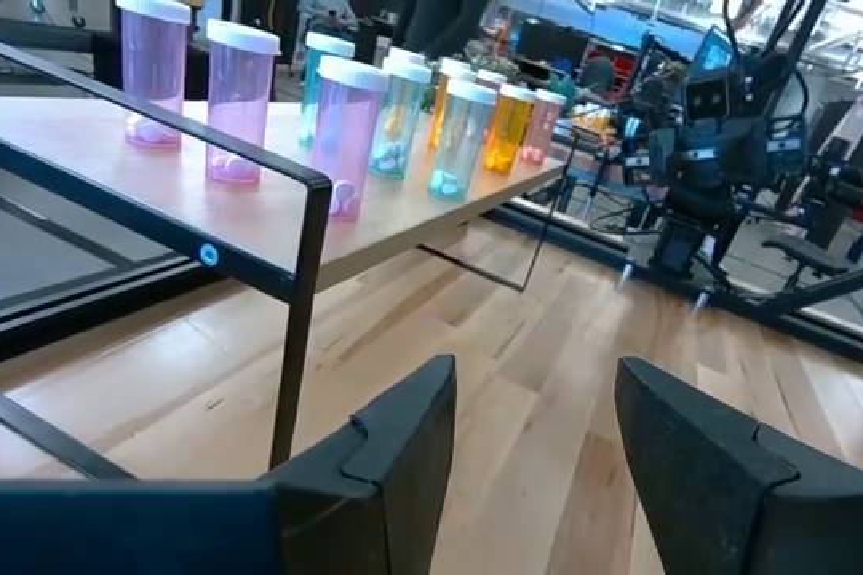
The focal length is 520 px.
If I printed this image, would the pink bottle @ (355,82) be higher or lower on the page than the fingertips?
higher

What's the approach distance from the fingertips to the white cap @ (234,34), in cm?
around 12.0 cm

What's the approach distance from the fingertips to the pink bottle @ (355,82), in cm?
around 11.1 cm

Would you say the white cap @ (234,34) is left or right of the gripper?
left

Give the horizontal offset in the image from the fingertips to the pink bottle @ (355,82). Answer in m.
0.064 m left

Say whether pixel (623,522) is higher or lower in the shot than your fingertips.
lower

